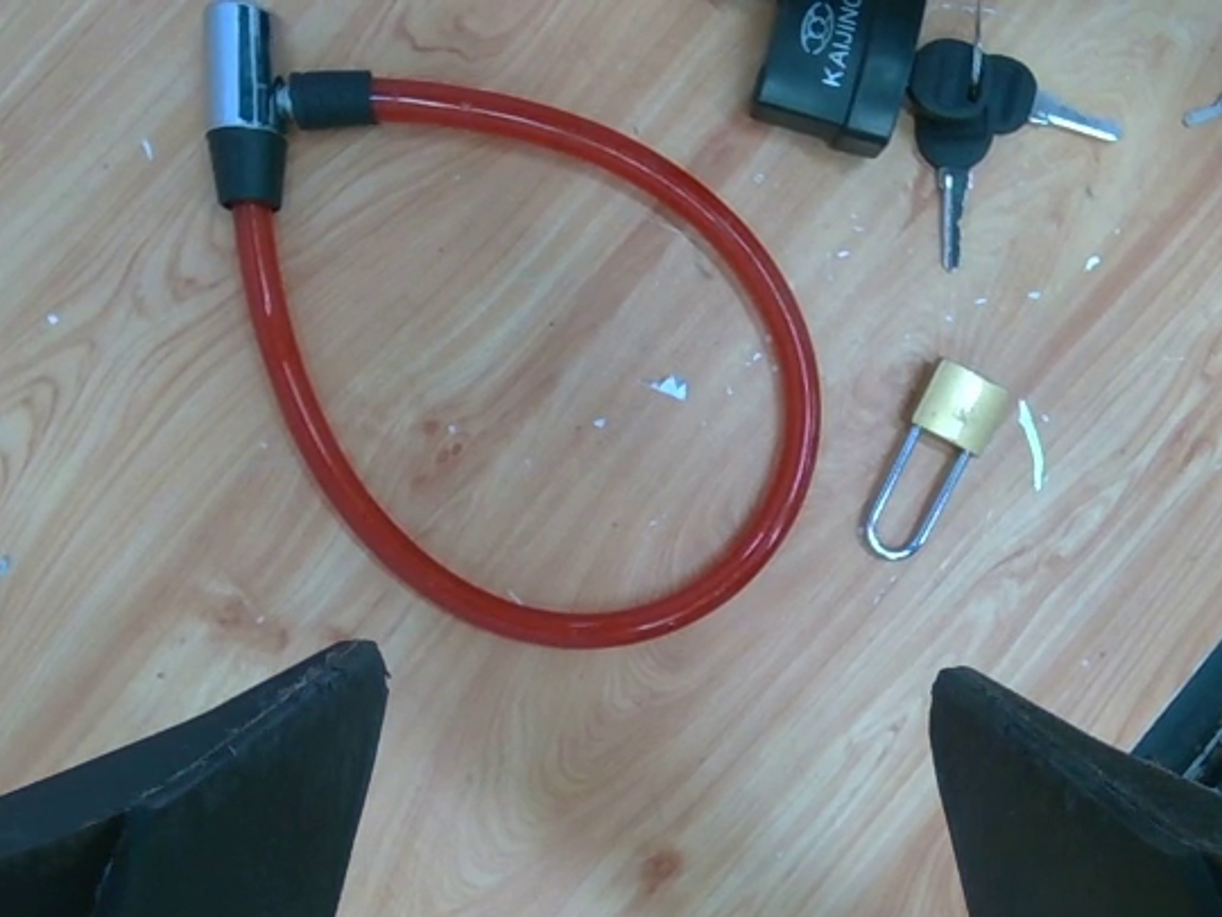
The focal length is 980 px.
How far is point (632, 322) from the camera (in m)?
0.344
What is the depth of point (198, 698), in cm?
33.3
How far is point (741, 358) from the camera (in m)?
0.349
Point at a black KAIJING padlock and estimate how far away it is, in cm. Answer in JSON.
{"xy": [829, 91], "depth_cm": 32.4}
